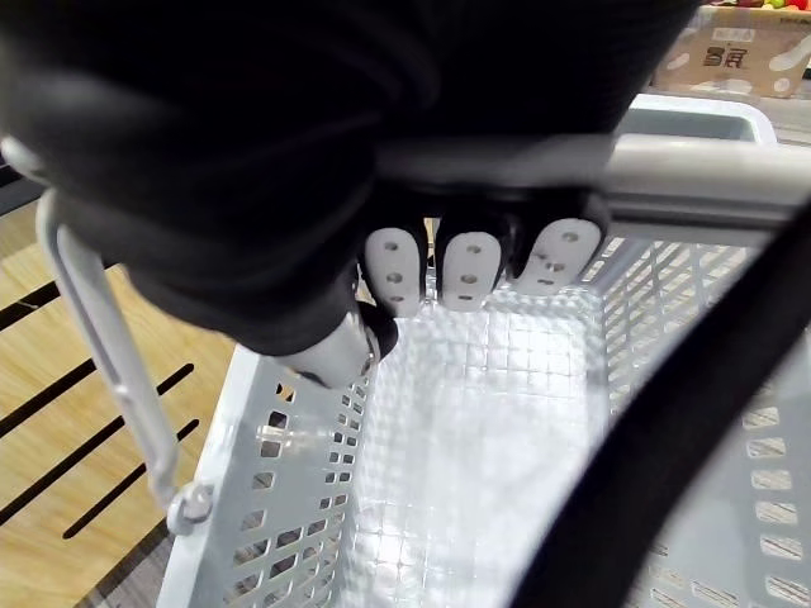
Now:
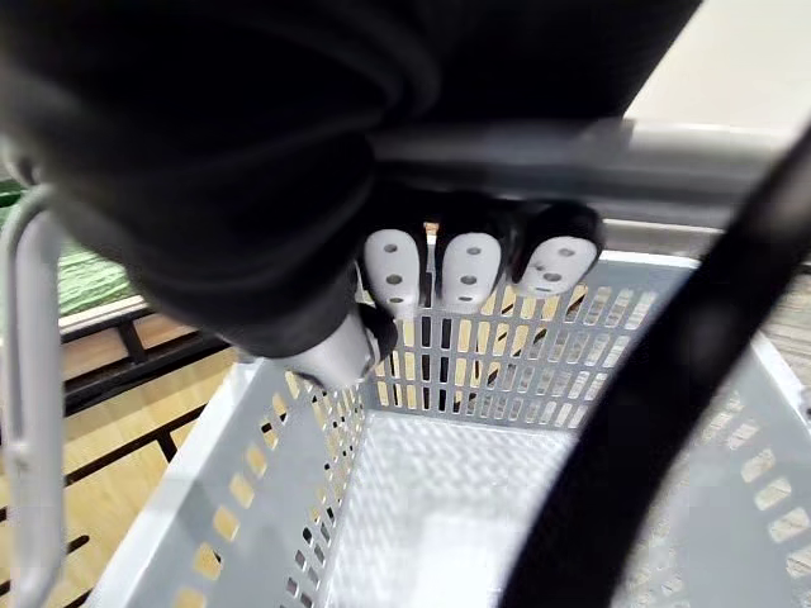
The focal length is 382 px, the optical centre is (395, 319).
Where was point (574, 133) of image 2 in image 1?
moved
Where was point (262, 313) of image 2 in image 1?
on the gripper
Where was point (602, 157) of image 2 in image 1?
moved
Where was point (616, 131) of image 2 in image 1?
moved
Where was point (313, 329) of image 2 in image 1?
on the gripper
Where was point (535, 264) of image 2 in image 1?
on the gripper
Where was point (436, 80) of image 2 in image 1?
on the gripper
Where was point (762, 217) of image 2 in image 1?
on the gripper
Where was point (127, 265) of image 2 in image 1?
on the gripper
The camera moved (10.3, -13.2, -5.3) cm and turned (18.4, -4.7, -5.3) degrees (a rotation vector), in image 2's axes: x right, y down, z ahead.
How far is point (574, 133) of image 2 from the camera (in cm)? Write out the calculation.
Same point in image 1: it moved, so can't triangulate
Depth: about 7.0 cm
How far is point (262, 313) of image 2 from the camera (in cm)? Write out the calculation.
Same point in image 1: it moves with the camera, so can't triangulate
Depth: about 6.8 cm
